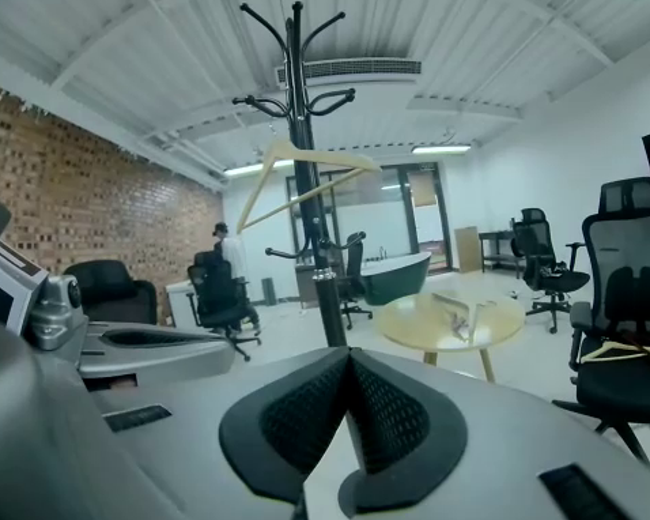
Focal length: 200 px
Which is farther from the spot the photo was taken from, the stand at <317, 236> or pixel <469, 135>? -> pixel <469, 135>
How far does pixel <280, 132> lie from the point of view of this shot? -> 376 centimetres
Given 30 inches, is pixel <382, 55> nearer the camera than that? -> no
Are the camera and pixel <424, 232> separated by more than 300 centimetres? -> yes
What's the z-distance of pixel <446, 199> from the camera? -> 524 centimetres
